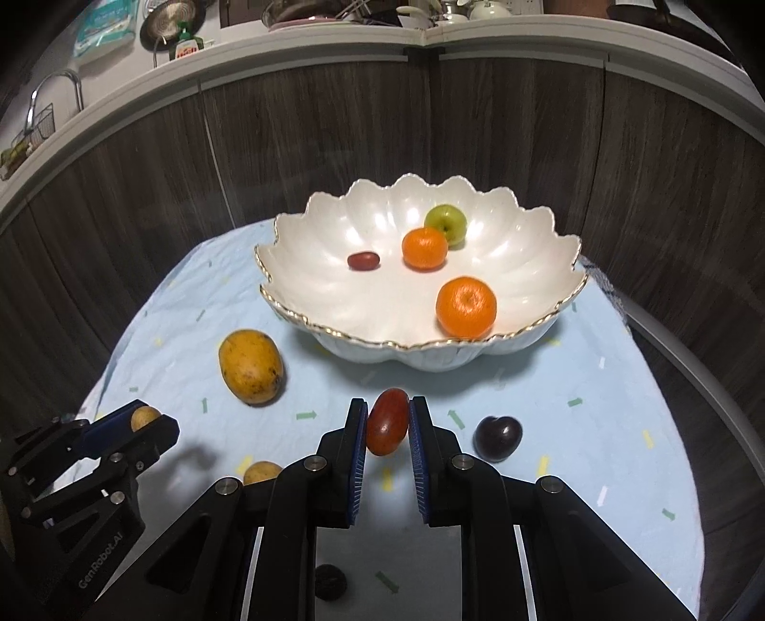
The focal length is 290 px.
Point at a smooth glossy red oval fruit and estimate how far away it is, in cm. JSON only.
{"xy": [386, 425], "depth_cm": 10.9}
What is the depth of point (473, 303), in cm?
20.1
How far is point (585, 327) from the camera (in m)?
0.22
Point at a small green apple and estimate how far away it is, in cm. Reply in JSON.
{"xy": [447, 219], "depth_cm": 29.0}
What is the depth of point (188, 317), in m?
0.27
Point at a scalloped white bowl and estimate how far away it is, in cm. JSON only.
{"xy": [376, 315], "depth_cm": 24.7}
